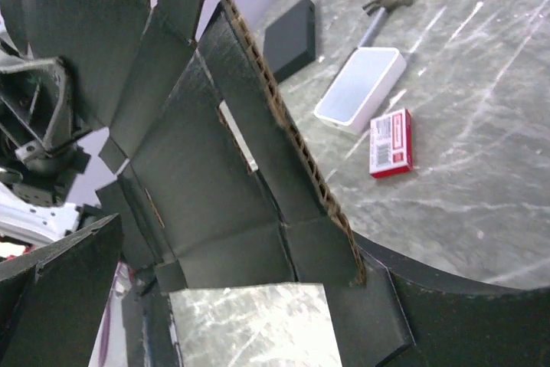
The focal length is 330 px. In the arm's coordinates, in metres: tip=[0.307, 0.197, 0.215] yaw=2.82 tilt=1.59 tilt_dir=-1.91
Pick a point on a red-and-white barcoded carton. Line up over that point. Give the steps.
Red-and-white barcoded carton: pixel (391, 150)
Where the gripper would land: (416, 329)
Offset right in the picture ≈ 0.041 m (measured in the arm's xy plane; from this camera angle, the point appears left of the landing spot)
Offset up in the picture ≈ 0.156 m
Picture right, in the arm's axes = (cos(yaw), sin(yaw)) = (cos(2.82), sin(2.82)) = (-0.949, 0.316)
Picture up, in the arm's axes = (-sin(yaw), cos(yaw)) = (-0.316, -0.949)
Move = offset right * picture right + offset up * picture up = 0.041 * (-0.949, 0.316) + 0.156 * (-0.316, -0.949) = (-0.088, -0.135) m
Goal = tip + move = (0.307, 0.197) + (-0.088, -0.135) = (0.219, 0.062) m
Distance to move = sqrt((-0.088)^2 + (-0.135)^2) = 0.161 m
Lined up to begin with (within 0.02 m)? 0.161 >= 0.02, so no
